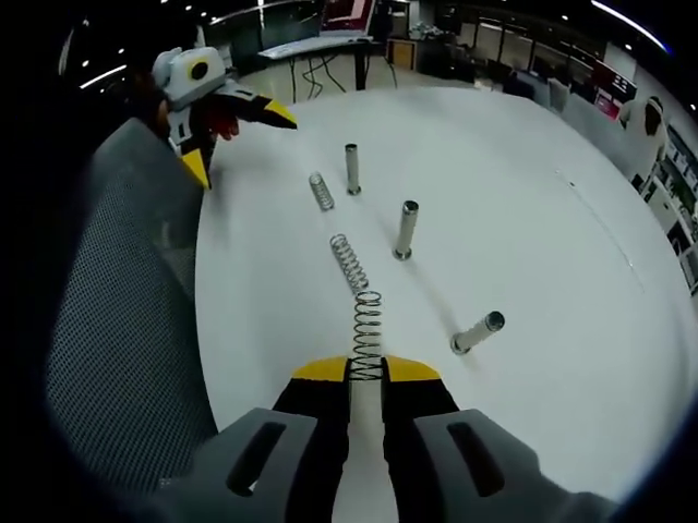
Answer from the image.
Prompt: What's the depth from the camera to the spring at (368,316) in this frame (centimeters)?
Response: 17.3

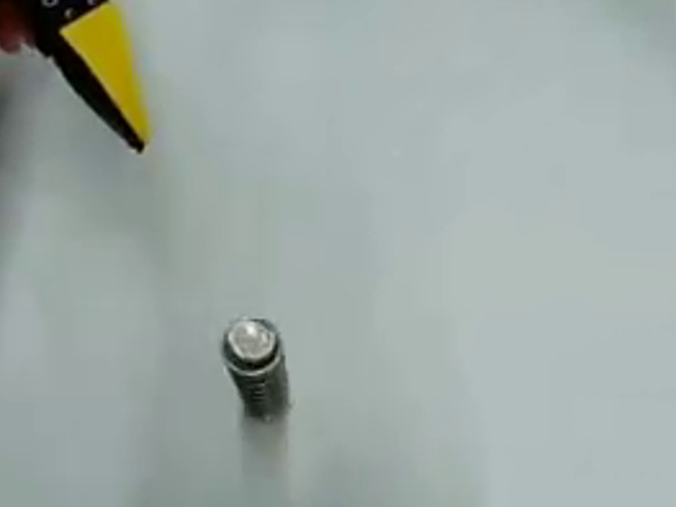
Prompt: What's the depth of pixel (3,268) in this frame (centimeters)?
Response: 20.0

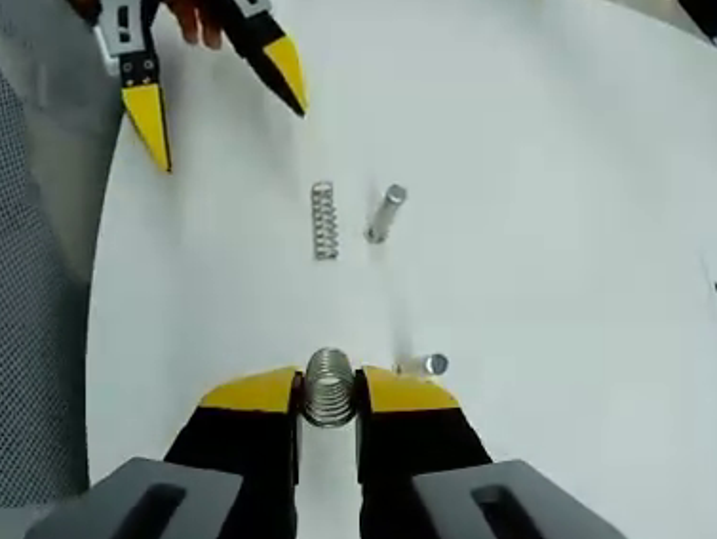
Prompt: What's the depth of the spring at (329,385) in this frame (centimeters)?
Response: 11.9

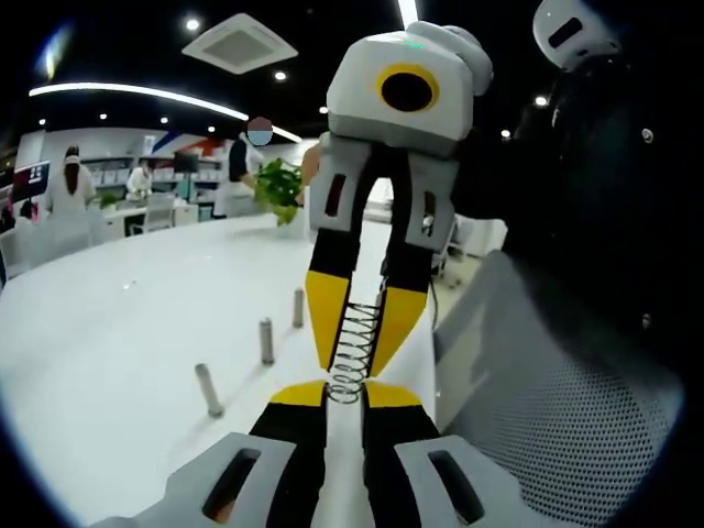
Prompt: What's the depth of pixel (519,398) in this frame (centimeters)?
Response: 13.6

